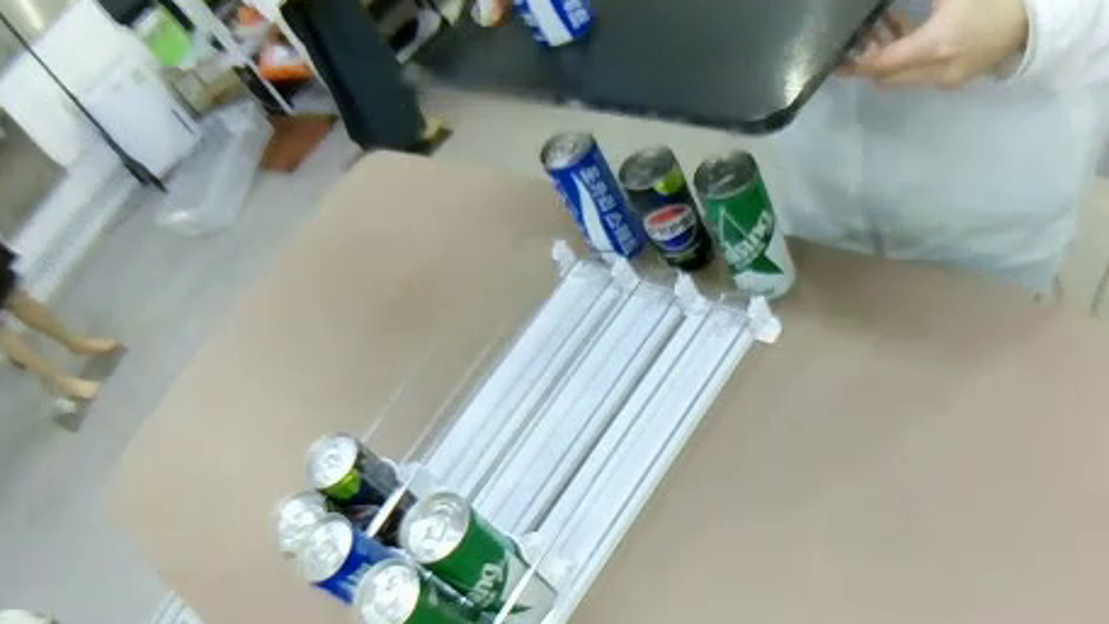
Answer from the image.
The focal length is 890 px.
[INFO] the green can @ (x=741, y=214)_width (mm): 51
